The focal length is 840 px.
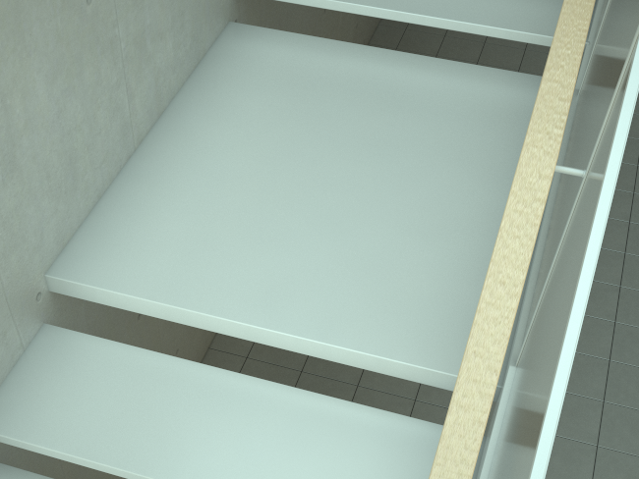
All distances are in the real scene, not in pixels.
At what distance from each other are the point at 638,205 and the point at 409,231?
3413 millimetres

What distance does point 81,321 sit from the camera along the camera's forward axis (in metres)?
3.11

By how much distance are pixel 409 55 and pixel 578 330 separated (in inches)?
105

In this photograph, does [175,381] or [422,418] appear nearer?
[175,381]

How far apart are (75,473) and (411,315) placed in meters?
1.55

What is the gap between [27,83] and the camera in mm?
2557

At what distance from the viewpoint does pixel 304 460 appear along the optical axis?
243 cm

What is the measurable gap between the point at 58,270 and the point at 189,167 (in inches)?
27.6

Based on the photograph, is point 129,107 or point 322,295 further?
point 129,107

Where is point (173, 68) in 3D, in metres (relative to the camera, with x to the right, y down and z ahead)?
(-0.58, -0.64, 3.59)

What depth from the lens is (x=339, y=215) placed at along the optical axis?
311 cm

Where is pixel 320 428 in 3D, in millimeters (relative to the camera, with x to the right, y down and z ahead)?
(10, 564, 2534)

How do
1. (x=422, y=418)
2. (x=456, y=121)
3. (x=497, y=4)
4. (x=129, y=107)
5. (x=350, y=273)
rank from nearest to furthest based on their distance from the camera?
(x=350, y=273) → (x=129, y=107) → (x=456, y=121) → (x=497, y=4) → (x=422, y=418)

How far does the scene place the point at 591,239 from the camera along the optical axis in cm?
156

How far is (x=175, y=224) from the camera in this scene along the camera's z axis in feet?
9.93

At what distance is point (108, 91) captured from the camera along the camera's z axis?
121 inches

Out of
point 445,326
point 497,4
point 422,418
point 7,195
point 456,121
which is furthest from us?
point 422,418

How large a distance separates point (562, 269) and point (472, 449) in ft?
1.75

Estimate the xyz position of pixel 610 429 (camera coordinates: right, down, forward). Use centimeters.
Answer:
(155, 98, 443)

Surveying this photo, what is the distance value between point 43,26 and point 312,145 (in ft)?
3.74

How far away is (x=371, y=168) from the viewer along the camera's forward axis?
3.33 meters

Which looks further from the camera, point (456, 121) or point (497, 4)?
point (497, 4)

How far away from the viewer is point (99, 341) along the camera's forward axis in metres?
2.78
